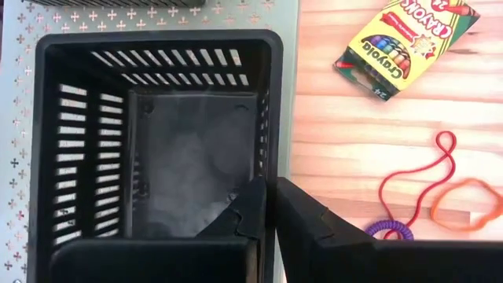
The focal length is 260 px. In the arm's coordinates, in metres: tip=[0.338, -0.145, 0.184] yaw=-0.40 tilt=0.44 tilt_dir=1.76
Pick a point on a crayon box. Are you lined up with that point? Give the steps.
Crayon box: at (416, 27)
Spot straight below the gripper: (300, 160)
Offset right in the image ≈ 0.113 m
Offset up in the image ≈ 0.134 m
Image right, in the arm's axes = (cos(yaw), sin(yaw)) = (cos(-0.40), sin(-0.40)) = (0.921, -0.389)
Image up, in the arm's axes = (-sin(yaw), cos(yaw)) = (0.389, 0.921)
Move = offset right × image right + offset up × image up = 0.113 × (0.921, -0.389) + 0.134 × (0.389, 0.921) = (0.156, 0.079) m
Target = tip + move = (0.338, -0.145) + (0.156, 0.079) = (0.494, -0.066) m
Length of the move = √(0.156² + 0.079²) = 0.175 m
Lined up (within 0.02 m)? 0.175 ≥ 0.02, so no
